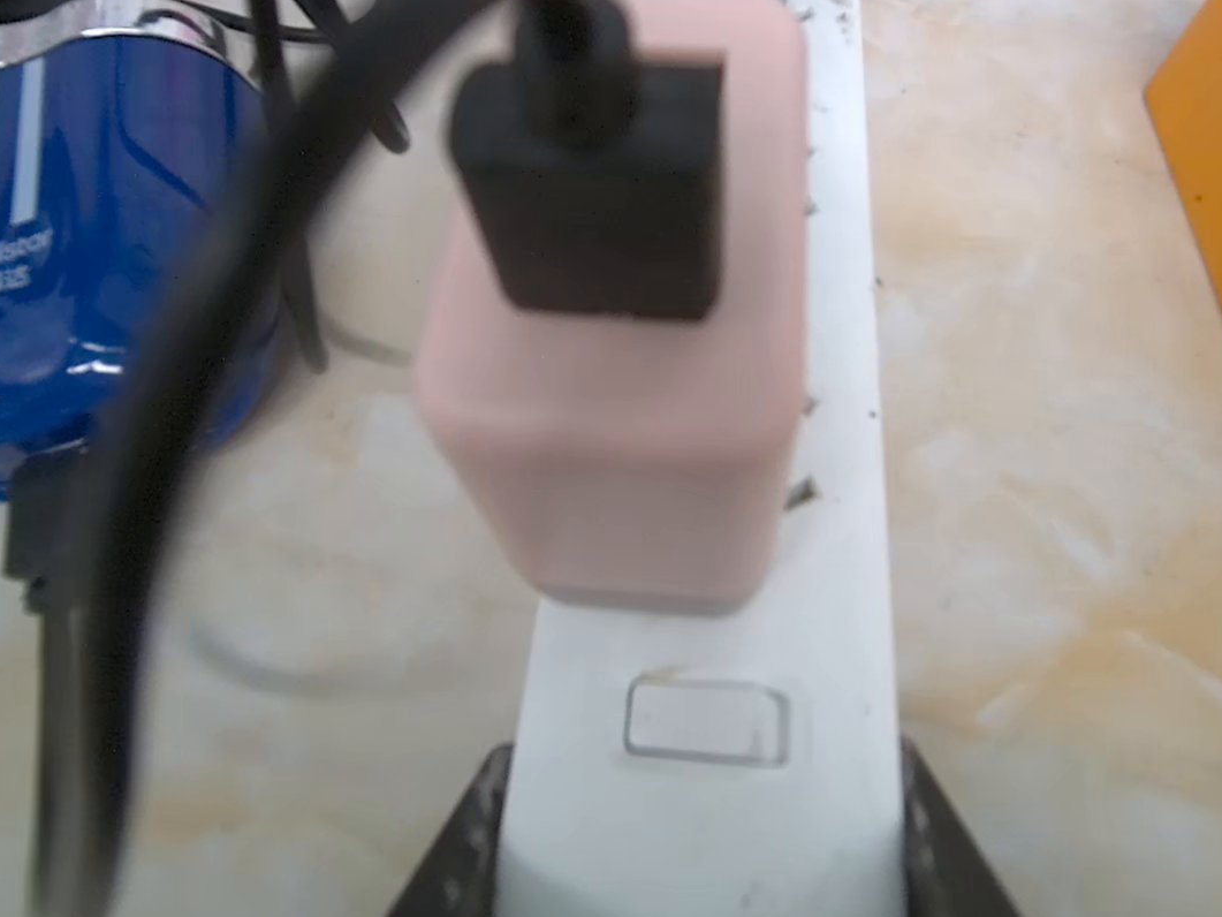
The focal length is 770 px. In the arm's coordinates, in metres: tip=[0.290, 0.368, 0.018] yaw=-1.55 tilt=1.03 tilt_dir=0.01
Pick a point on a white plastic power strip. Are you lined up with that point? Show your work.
White plastic power strip: at (706, 774)
Spot straight below the gripper: (694, 799)
Offset right in the picture ≈ 0.001 m
Offset up in the picture ≈ 0.001 m
Picture right, in the arm's axes = (cos(yaw), sin(yaw)) = (cos(-1.55), sin(-1.55)) = (0.021, -1.000)
Picture up, in the arm's axes = (-sin(yaw), cos(yaw)) = (1.000, 0.021)
Move = offset right × picture right + offset up × picture up = 0.001 × (0.021, -1.000) + 0.001 × (1.000, 0.021) = (0.001, -0.001) m
Target = tip + move = (0.290, 0.368) + (0.001, -0.001) = (0.291, 0.367) m
Length of the move = √(0.001² + (-0.001)²) = 0.001 m
Lined up (within 0.02 m)? 0.001 < 0.02, so yes
